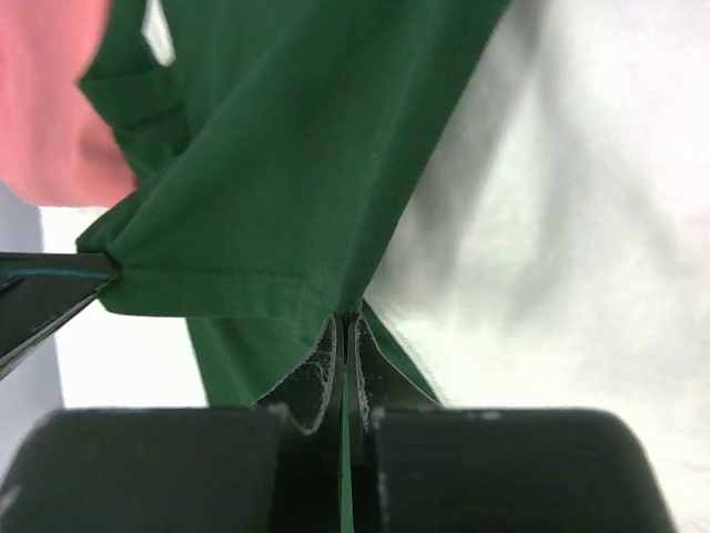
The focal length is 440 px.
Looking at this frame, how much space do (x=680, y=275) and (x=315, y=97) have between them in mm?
143

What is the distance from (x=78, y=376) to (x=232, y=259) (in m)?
0.348

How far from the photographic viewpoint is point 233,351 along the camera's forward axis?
0.259 meters

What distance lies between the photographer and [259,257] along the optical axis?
8.15 inches

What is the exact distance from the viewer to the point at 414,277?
0.185 metres

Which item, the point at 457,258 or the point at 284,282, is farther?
the point at 284,282

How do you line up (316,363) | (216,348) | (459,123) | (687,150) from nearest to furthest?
(316,363) → (687,150) → (459,123) → (216,348)

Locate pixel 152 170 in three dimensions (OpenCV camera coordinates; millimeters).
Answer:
(-118, -57, 255)

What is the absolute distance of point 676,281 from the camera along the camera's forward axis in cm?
13.0

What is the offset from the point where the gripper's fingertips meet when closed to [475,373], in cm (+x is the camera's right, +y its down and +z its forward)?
(5.2, 2.2, 2.6)

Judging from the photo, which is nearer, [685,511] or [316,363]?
[316,363]

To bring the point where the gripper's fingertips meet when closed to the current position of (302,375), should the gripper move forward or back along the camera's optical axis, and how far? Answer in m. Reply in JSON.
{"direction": "back", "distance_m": 0.054}

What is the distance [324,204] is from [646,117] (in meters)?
0.119

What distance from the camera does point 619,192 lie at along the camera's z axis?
5.30 inches

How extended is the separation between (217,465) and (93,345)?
44.7 centimetres

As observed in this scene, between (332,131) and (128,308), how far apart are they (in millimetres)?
134

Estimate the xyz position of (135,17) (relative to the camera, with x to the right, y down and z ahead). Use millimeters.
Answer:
(-126, -145, 248)

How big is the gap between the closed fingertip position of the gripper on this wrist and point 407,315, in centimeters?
4.9

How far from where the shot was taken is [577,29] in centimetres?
13.4

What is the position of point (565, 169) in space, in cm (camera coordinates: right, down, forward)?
(7.0, -3.3, 14.3)

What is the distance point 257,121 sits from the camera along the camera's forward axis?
184 millimetres

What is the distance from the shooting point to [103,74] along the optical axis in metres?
0.248

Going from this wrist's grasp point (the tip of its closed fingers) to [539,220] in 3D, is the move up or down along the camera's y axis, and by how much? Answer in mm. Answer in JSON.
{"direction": "up", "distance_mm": 37}

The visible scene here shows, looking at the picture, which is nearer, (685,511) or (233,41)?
(685,511)

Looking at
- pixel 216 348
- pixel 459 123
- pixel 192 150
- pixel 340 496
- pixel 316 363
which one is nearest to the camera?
pixel 340 496

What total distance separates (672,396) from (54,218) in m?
0.479

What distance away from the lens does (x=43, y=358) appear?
1.691 feet
